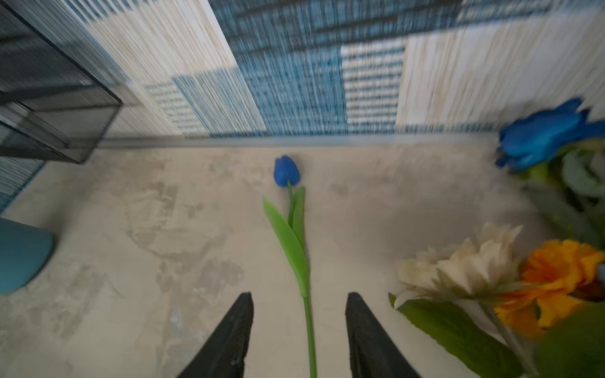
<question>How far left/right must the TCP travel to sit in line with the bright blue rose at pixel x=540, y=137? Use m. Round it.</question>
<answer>Approximately 0.21m to the right.</answer>
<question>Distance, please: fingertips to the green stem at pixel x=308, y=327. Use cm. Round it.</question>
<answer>13cm.</answer>
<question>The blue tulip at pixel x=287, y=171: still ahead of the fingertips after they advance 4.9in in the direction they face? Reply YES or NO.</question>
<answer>YES</answer>
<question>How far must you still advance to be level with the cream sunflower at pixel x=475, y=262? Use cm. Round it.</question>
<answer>Still 4cm.</answer>
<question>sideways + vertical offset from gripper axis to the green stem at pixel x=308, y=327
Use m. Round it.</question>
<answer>Move the gripper 0.01m to the right and 0.12m down.</answer>
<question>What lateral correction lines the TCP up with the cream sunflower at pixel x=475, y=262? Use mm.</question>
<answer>My estimate is 116mm to the right.</answer>
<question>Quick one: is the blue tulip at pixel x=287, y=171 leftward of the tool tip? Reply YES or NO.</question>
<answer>YES</answer>
